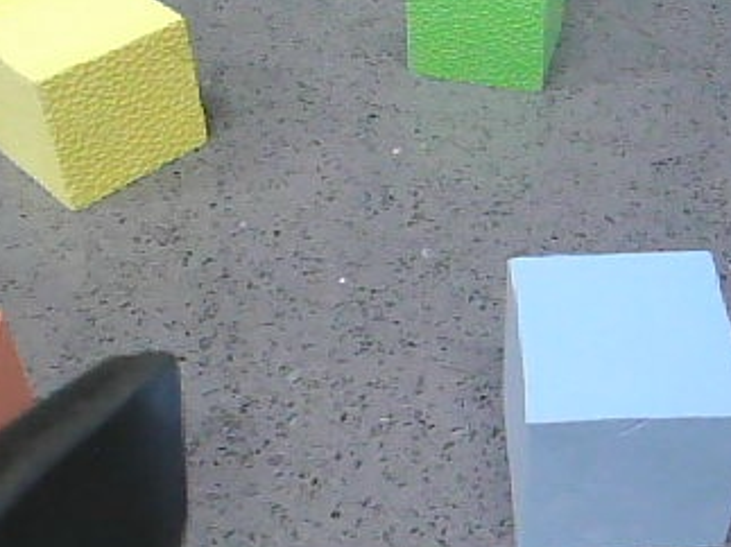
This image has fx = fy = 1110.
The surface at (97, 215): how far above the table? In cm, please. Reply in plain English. It's 0.0 cm up.
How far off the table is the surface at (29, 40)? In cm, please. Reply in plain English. It's 6.1 cm up.
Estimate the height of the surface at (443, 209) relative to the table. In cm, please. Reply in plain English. It's 0.0 cm up.
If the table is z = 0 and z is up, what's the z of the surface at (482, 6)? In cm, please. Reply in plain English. Its height is 4.1 cm.
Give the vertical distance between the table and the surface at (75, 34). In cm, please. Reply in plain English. It's 6.1 cm up.
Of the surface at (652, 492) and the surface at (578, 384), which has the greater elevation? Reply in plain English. It's the surface at (578, 384).
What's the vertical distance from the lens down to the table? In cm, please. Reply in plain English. The camera is at 28.6 cm.
